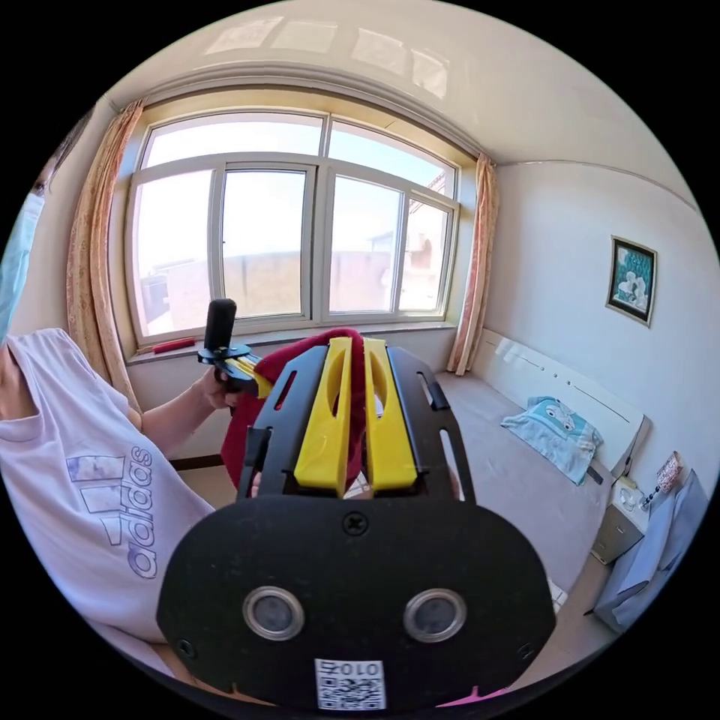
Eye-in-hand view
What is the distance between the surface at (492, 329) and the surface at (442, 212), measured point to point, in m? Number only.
1.522

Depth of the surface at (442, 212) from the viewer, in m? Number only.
1.959

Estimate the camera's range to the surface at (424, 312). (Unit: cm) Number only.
239.4

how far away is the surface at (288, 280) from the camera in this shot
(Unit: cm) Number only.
160.7

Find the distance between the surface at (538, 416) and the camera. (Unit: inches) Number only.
57.6

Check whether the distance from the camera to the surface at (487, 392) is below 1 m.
No.

